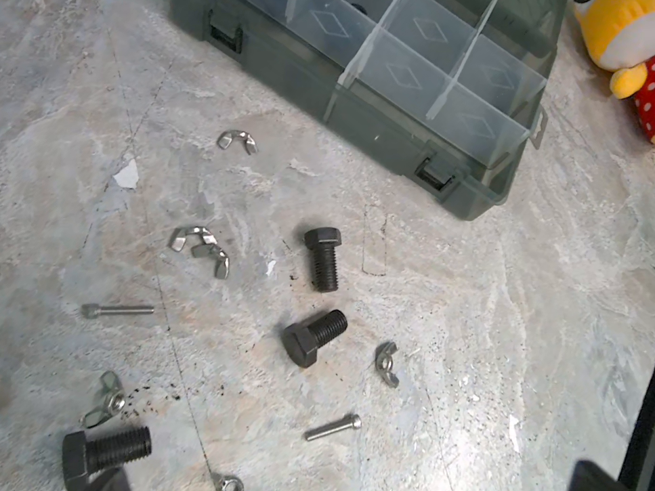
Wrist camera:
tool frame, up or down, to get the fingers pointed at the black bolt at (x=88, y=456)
Down
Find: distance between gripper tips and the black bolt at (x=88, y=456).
Around 20.2 cm
